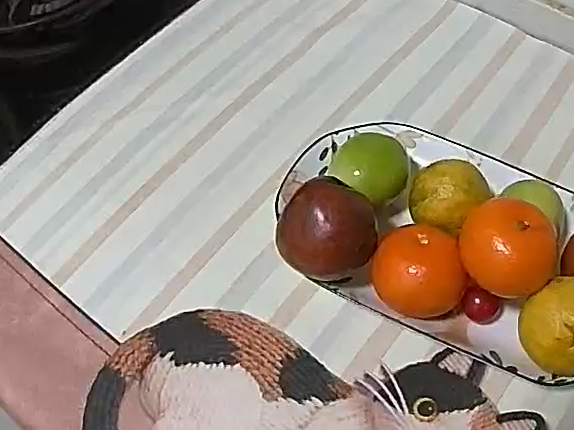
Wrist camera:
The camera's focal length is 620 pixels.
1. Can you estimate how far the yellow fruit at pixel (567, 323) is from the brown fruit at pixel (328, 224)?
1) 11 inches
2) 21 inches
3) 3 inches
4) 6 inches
4
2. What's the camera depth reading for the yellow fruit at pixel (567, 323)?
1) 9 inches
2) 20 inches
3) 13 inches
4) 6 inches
3
